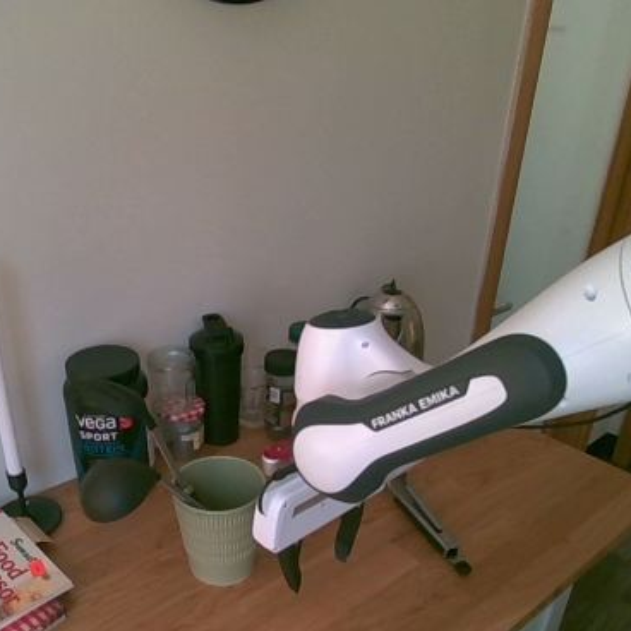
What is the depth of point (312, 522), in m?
0.775
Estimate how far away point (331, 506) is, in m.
0.787
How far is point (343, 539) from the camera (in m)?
0.867
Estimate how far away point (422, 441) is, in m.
0.529
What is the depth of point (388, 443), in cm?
54.9
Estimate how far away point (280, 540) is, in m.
0.749
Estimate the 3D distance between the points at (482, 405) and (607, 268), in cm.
12.0
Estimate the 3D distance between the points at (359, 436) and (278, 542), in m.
0.227
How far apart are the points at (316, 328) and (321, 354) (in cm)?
2.6
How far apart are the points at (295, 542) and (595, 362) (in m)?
0.414
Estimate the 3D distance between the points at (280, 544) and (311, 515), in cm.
5.0
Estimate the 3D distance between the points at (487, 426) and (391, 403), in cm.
7.6
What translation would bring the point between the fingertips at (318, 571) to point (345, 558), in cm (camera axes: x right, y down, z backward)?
3.7, -1.5, -1.2
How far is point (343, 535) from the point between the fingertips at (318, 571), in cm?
5.6
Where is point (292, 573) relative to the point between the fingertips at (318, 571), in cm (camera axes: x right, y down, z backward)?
-3.8, -0.9, 4.8
